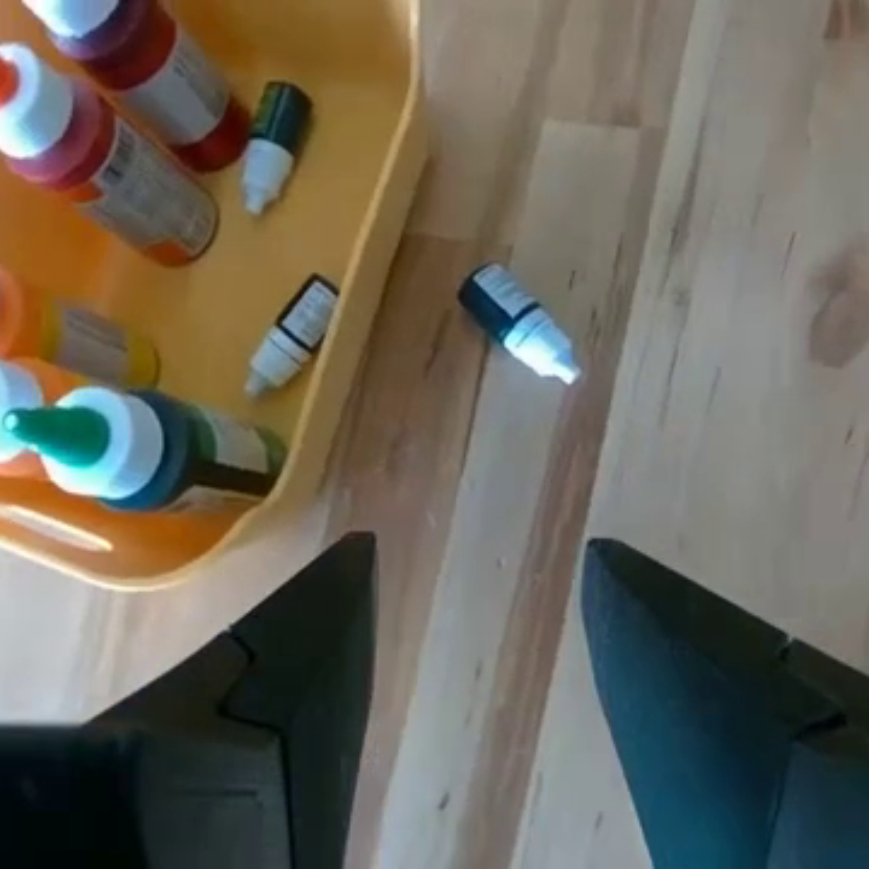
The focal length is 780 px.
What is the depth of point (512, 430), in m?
0.273
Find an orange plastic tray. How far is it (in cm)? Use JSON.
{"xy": [324, 44], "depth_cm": 28.4}
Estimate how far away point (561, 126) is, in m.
0.286
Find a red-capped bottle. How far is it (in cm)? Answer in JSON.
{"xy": [35, 112], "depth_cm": 22.1}
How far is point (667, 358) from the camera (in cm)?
26.4
